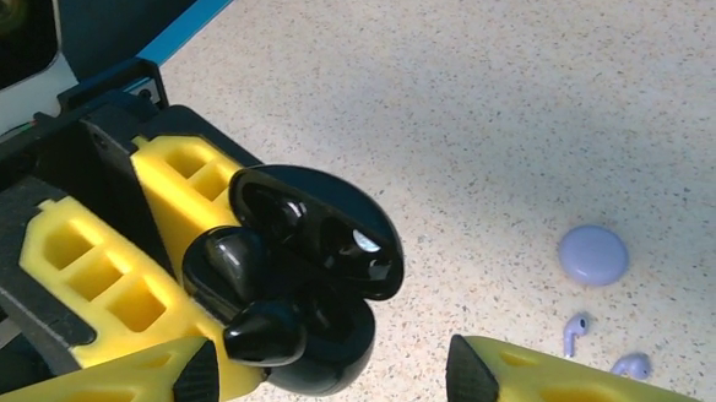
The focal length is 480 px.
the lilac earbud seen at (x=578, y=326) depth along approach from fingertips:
20.3 cm
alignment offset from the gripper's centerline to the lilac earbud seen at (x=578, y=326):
Right by 18.6 cm, down by 18.1 cm
